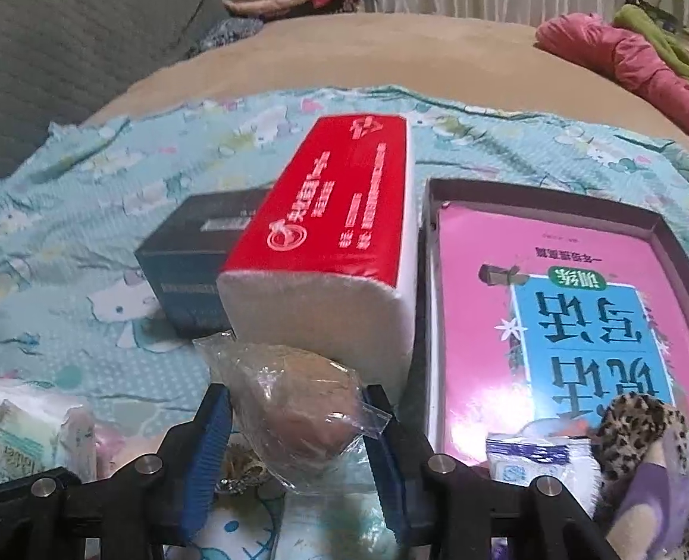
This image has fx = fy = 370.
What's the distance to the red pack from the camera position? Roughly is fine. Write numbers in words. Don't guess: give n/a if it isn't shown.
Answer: fourteen centimetres
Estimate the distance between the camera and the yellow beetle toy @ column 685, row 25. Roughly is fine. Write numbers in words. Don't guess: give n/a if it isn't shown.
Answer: n/a
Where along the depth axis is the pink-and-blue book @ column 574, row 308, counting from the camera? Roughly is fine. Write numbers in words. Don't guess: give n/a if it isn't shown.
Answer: twenty-one centimetres
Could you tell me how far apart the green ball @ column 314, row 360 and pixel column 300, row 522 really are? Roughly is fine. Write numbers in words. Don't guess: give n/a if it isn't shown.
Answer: n/a
